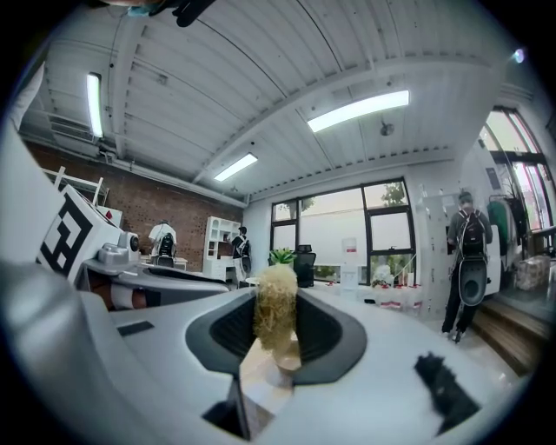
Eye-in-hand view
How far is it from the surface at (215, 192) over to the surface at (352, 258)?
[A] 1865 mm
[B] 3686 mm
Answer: B
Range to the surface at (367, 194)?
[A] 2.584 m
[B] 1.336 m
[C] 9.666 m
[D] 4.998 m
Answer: A
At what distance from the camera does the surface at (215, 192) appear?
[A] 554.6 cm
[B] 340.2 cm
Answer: B
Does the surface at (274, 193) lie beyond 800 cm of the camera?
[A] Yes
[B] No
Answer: B
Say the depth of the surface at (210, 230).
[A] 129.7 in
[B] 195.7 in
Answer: A
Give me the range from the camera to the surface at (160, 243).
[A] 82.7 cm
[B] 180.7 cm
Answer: B
